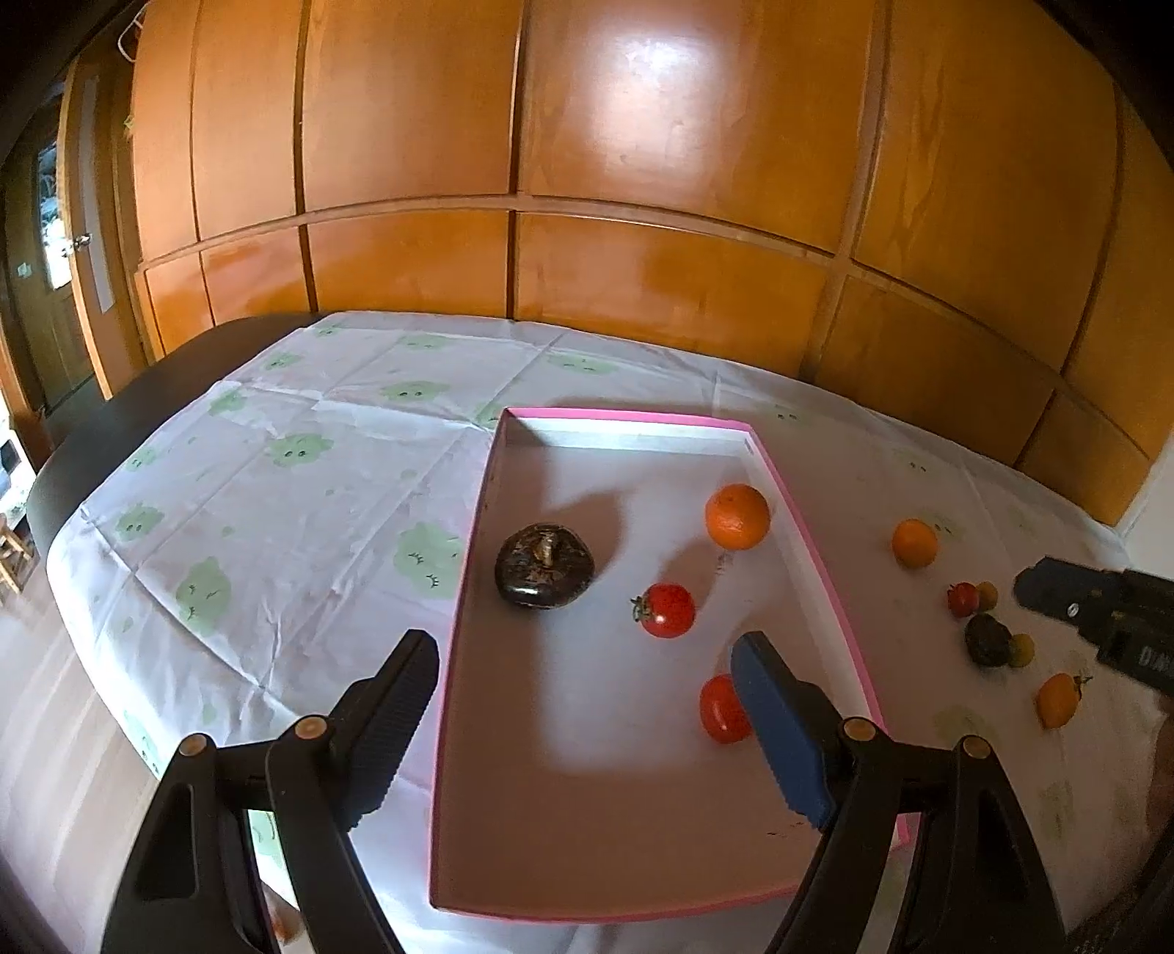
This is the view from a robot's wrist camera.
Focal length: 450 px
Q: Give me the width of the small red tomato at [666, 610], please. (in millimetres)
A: 27 mm.
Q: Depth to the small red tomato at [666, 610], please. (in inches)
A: 8.0 in.
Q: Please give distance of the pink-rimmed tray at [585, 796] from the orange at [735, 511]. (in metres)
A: 0.167 m.
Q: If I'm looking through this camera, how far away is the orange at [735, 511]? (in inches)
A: 9.6 in.
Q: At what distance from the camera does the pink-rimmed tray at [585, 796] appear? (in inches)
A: 6.2 in.
